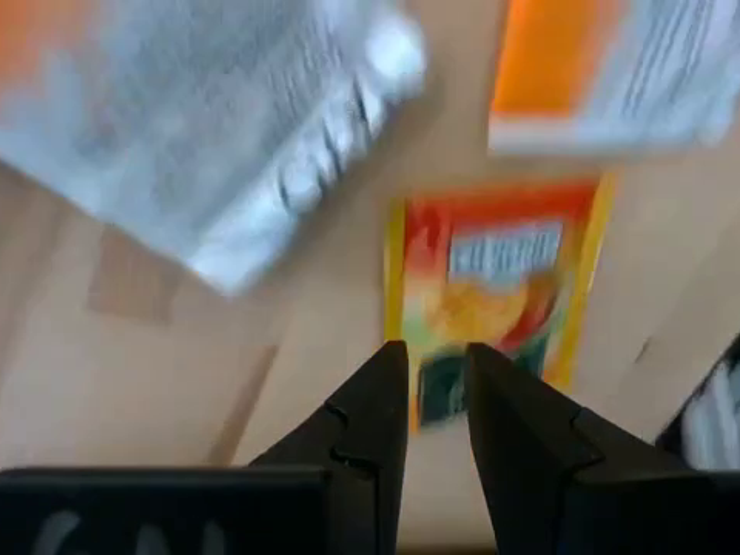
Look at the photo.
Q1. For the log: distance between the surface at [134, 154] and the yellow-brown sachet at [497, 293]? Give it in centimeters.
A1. From the surface at [134, 154] to the yellow-brown sachet at [497, 293] it is 10.0 centimeters.

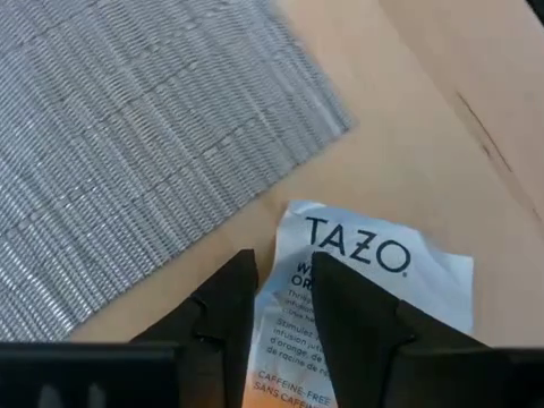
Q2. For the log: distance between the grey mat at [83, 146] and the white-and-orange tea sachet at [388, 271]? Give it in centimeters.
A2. From the grey mat at [83, 146] to the white-and-orange tea sachet at [388, 271] it is 9.0 centimeters.

